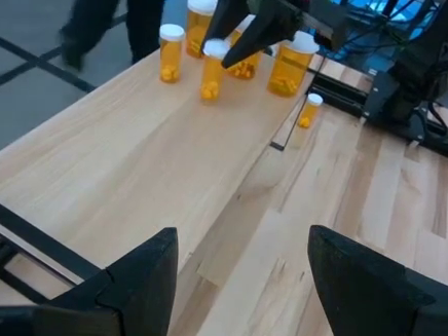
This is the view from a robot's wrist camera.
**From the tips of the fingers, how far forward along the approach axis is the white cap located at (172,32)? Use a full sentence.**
Projected onto the approach axis, the distance from the fingertips to the white cap located at (172,32) comes to 0.296 m.

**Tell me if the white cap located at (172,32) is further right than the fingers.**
No.

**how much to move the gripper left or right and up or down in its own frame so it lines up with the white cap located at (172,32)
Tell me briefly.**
It's 0.055 m left and 0.087 m up.

